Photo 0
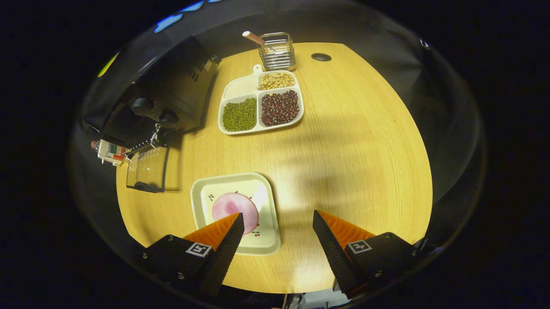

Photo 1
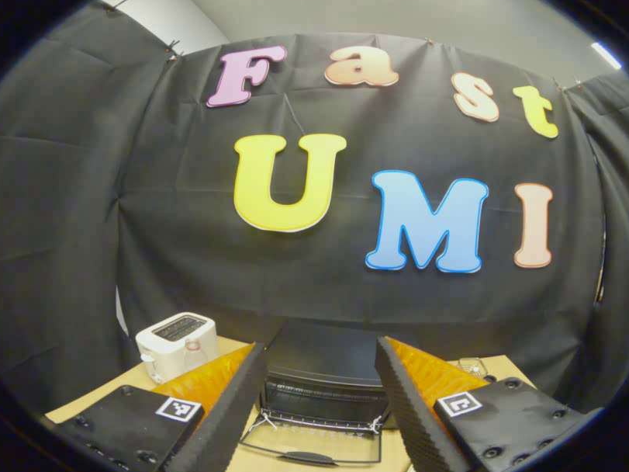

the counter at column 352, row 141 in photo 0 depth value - 197 mm
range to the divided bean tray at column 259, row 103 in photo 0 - 229 mm
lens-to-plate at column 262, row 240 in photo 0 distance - 186 mm
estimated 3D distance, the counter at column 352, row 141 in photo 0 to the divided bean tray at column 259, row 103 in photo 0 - 176 mm
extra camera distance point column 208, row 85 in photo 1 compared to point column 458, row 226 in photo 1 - 100 mm
